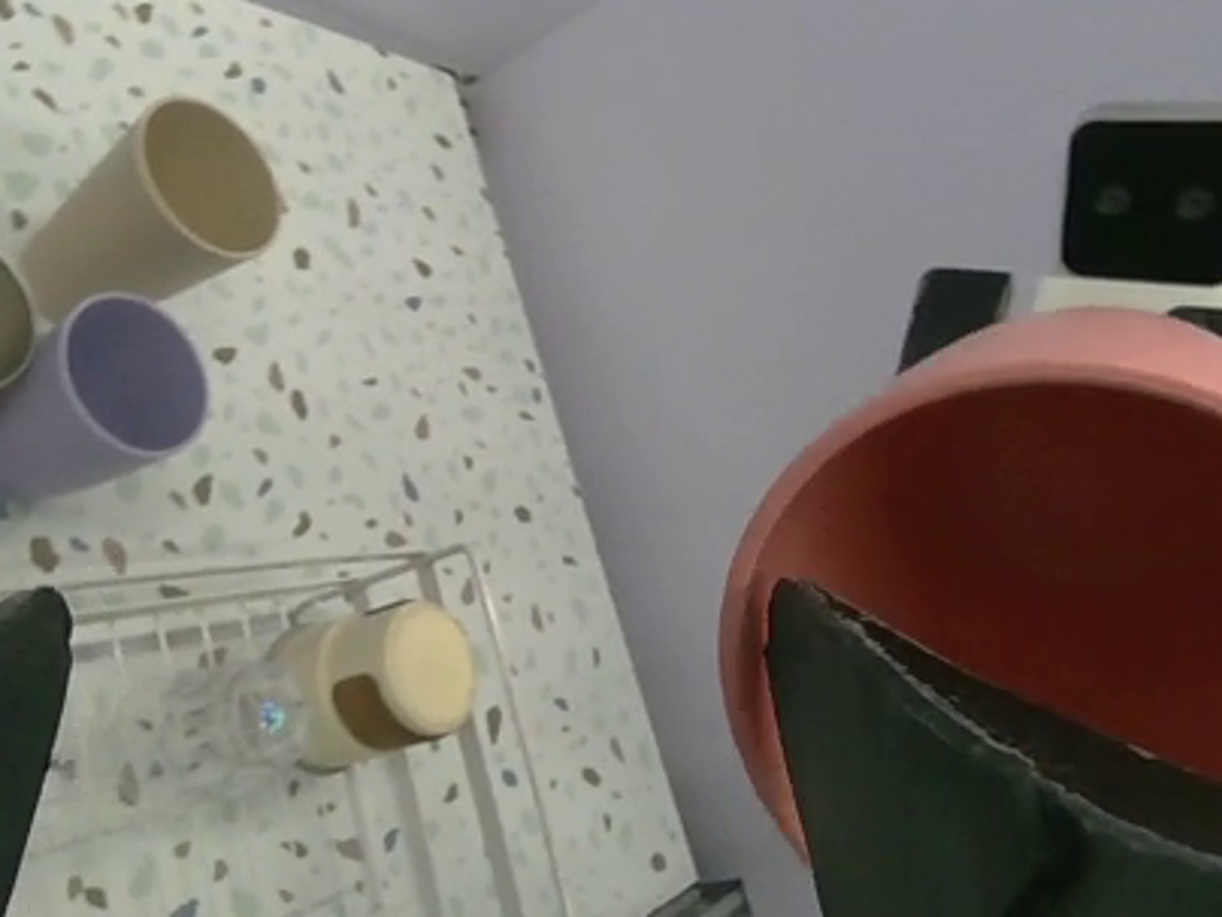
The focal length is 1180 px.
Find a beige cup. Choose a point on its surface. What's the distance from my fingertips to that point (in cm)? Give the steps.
Where the fingertips would meet: at (420, 601), depth ≈ 14.8 cm
Beige cup: at (134, 228), depth ≈ 55.6 cm
Forward = object depth - fingertip depth = 55.6 - 14.8 = 40.8 cm
Right of the fingertips ≈ -15.7 cm
Down from the fingertips ≈ -10.8 cm
Straight-line distance = √(forward² + right² + down²) = √(40.8² + (-15.7)² + (-10.8)²) = 45.0 cm
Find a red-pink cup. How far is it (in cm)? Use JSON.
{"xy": [1093, 503], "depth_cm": 18.3}
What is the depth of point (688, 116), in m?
0.983
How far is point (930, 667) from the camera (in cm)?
11.1
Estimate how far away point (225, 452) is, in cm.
69.0
